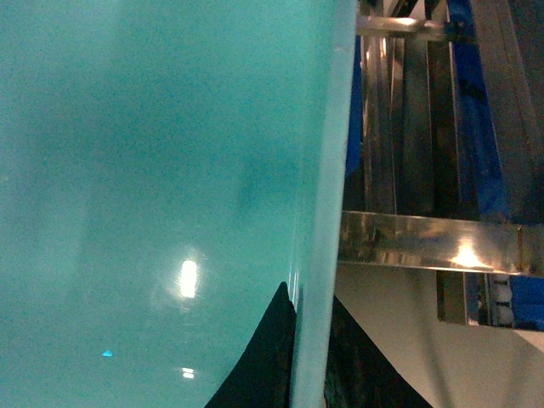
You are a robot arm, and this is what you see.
The depth of the spot at pixel (126,170) is 159 millimeters.
The spot at pixel (127,222) has a depth from the camera of 156 millimeters.
The photo places the spot at pixel (219,170) at a depth of 156 millimeters.
Going straight from the spot at pixel (122,344) to the spot at pixel (219,170) covers 87 millimeters.
In this image, the depth of the spot at pixel (286,295) is roughly 92 millimeters.
Between the spot at pixel (126,170) and the spot at pixel (286,295), the distance is 108 millimeters.
The range from the camera to the spot at pixel (150,135) is 161 millimeters.
The depth at the spot at pixel (216,323) is 147 millimeters.
